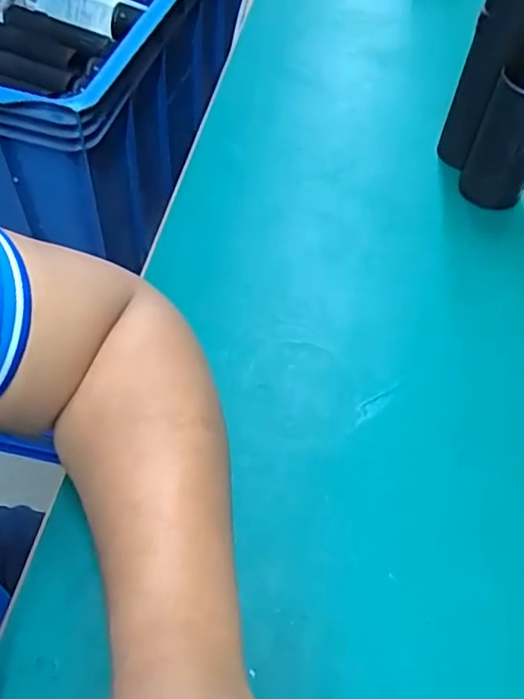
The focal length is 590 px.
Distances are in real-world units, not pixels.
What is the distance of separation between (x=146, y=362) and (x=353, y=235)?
10.45 inches

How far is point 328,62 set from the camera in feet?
2.088

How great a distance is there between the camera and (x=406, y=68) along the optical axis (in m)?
0.659

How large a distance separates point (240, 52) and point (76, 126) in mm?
209

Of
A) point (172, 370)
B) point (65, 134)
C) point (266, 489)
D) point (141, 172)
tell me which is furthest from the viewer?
point (141, 172)

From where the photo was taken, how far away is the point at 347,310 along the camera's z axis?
0.447 m

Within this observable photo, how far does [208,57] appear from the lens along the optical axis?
0.934m

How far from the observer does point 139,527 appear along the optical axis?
0.806ft

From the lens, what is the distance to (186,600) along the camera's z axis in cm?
22.6

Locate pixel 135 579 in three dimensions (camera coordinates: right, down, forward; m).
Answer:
(-0.051, 0.093, 0.232)

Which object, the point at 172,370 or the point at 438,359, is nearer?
the point at 172,370

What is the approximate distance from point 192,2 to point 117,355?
65.6 centimetres

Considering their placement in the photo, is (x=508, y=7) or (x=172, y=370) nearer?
(x=172, y=370)

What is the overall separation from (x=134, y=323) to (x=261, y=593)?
16.1 centimetres

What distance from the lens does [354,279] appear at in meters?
0.471

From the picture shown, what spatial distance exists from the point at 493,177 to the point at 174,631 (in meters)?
0.461

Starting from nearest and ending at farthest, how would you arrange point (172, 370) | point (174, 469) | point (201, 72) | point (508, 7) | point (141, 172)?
1. point (174, 469)
2. point (172, 370)
3. point (508, 7)
4. point (141, 172)
5. point (201, 72)

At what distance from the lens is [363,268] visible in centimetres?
48.0

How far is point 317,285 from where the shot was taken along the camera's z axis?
46.4cm

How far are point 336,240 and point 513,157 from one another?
0.161 metres

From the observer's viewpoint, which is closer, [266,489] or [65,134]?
[266,489]

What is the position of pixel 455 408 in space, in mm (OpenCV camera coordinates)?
(130, 41, 393)

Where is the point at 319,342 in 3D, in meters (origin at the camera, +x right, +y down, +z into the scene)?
(0.042, -0.004, 0.424)
